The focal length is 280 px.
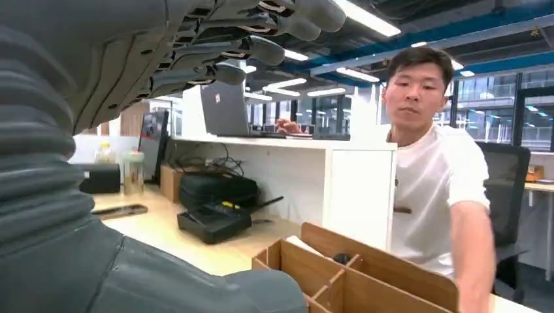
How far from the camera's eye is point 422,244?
717 mm

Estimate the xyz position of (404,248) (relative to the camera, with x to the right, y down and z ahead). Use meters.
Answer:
(0.317, 0.229, 0.734)

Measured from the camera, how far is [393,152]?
589 mm

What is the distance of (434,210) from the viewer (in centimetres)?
69.2

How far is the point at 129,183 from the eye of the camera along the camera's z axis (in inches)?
38.77

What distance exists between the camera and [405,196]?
0.728 m

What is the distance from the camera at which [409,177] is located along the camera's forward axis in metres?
0.722

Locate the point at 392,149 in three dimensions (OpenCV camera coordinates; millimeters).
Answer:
(228, -25, 587)

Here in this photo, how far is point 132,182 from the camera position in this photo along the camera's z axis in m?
0.986

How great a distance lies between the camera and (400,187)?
736 mm

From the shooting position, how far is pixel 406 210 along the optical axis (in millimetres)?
727

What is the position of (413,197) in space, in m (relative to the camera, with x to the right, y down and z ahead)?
(0.331, 0.091, 0.717)
